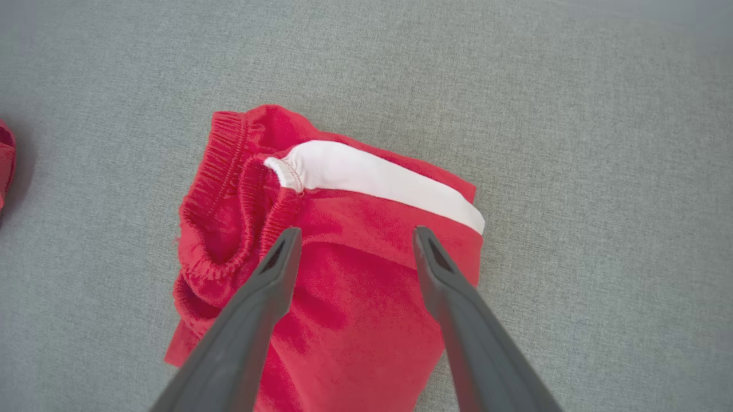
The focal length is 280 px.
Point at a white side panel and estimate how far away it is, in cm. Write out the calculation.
Position in the image: (377, 182)
Edges: (271, 156), (467, 201)
Apparent size = sqrt((467 - 271)^2 + (201 - 156)^2) = 201 px
Actual size: about 11.0 cm
Depth = focal length * actual size / apparent size = 280 * 11.0 / 201 = 15.3 cm
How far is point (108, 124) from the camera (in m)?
0.200
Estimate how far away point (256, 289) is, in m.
0.078
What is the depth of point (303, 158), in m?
0.154
